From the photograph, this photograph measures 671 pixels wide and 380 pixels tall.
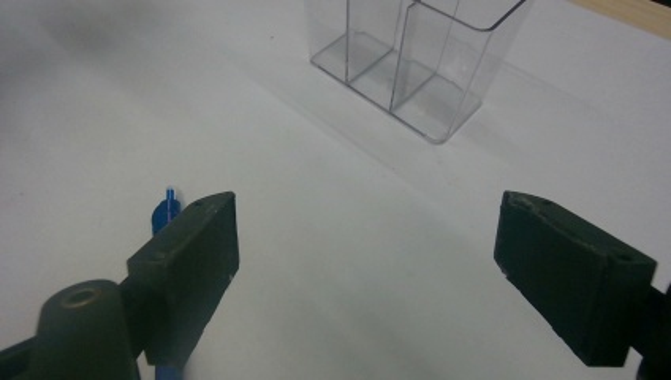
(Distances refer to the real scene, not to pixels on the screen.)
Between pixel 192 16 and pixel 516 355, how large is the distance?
350 millimetres

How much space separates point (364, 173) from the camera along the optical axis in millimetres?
220

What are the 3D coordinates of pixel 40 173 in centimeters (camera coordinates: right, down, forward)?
(-19.1, -1.0, 22.1)

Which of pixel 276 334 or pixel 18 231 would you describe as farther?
pixel 18 231

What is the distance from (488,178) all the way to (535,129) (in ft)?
0.188

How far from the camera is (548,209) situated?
3.14 inches

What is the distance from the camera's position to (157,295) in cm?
6.2

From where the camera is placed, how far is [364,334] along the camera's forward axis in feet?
0.561

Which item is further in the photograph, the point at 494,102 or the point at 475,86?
the point at 494,102

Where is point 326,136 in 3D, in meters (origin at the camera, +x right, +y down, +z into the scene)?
(-0.006, -0.036, 0.235)

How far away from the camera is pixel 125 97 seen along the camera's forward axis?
0.839 ft

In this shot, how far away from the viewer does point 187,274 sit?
6.9 cm

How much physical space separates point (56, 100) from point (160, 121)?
87 mm

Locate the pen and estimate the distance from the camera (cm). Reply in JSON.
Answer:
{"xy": [166, 208], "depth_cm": 19.8}

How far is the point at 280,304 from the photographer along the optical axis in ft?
0.587

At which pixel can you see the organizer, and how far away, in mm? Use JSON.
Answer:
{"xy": [410, 54], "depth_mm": 195}

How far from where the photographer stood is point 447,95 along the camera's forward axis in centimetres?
19.7

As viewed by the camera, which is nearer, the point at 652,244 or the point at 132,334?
the point at 132,334

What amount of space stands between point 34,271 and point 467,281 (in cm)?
23.7
